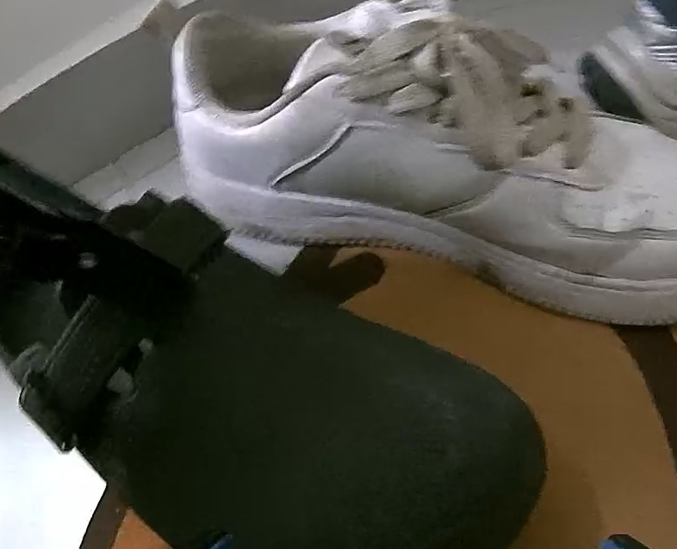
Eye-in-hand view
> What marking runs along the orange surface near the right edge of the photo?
A dark brown band
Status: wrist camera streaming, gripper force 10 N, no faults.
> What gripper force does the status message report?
10 N
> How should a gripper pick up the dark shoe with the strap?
Grip it gently by a firm edge and avoid pulling on the strap or buckle.
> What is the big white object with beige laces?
A sneaker
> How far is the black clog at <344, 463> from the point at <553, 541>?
approx 8 cm
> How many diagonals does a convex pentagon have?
A convex pentagon has five diagonals.
